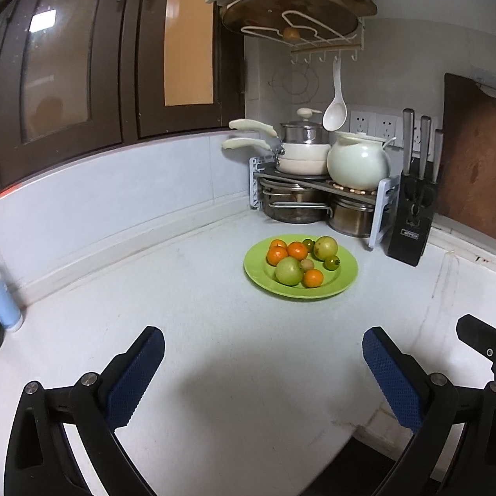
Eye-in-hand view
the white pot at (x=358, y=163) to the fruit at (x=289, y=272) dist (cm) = 29
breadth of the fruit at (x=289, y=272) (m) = 0.04
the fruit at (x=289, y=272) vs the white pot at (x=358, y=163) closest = fruit
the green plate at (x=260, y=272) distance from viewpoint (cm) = 45
